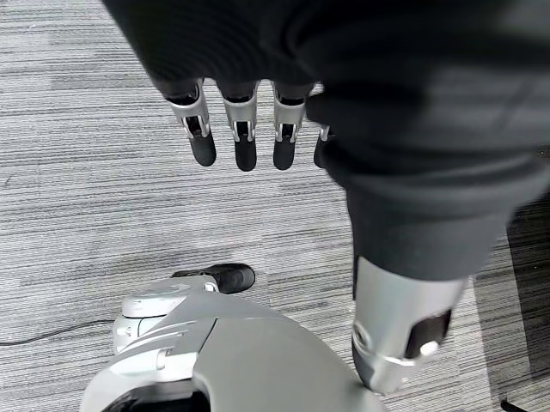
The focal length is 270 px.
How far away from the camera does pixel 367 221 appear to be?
67 mm

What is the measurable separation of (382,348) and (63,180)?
0.704 meters

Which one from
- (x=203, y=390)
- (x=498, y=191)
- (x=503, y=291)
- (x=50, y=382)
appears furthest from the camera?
(x=503, y=291)

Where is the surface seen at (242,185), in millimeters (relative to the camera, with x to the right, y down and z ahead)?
(-88, -92, 631)

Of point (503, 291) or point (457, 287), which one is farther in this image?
point (503, 291)

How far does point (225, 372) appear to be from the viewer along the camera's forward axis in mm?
107

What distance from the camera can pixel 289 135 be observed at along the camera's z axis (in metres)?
0.178

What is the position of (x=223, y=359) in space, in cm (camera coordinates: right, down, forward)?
(-2.4, 5.8, 11.5)

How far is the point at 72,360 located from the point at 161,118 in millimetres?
538

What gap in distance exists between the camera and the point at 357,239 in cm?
7.7

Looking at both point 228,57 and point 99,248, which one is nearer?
point 228,57

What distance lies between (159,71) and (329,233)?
596mm

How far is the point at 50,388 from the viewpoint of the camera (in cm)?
50.8

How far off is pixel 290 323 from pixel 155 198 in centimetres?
53.9

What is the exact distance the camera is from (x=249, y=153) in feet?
0.628

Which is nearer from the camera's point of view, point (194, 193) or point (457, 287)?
point (457, 287)

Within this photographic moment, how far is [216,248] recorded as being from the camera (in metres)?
0.600

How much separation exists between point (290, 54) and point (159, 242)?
586mm

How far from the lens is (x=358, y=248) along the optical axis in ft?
0.253

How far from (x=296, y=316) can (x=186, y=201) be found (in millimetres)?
363

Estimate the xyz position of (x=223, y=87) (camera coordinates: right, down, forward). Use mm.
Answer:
(-25, -61, 117)

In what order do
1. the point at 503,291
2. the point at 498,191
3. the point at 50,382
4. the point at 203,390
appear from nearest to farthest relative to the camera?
1. the point at 498,191
2. the point at 203,390
3. the point at 50,382
4. the point at 503,291

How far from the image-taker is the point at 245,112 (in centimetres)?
15.6
